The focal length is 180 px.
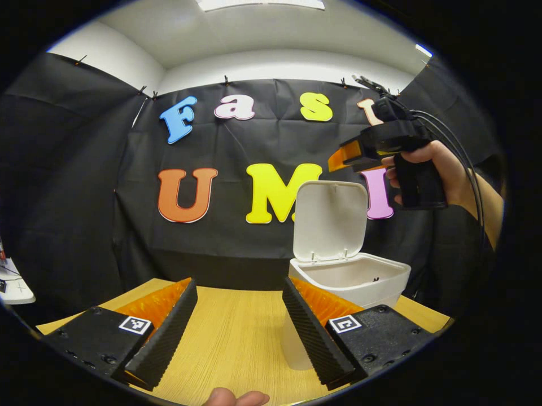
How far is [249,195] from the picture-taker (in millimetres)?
757

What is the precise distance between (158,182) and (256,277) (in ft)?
2.19

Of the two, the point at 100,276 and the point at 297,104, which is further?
the point at 297,104

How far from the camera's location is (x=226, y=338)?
326 millimetres

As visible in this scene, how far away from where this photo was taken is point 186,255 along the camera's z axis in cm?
66.6

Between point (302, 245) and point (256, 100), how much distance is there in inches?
34.59

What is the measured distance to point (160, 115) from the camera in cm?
78.4

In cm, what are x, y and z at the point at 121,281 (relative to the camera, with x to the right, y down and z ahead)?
(-72.8, 45.2, 58.2)

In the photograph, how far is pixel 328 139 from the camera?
82.3 centimetres

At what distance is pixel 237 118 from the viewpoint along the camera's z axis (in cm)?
82.0

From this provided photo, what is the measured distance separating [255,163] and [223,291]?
63.3cm

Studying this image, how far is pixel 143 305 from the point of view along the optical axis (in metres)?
0.07

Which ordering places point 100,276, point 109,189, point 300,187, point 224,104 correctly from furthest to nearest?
point 224,104 → point 109,189 → point 100,276 → point 300,187

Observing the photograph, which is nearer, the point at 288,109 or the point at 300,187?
the point at 300,187

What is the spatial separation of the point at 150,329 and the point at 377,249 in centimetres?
93.9

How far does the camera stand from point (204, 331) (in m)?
0.34

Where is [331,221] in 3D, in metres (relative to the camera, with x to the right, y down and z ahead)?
(0.131, 0.043, 0.371)
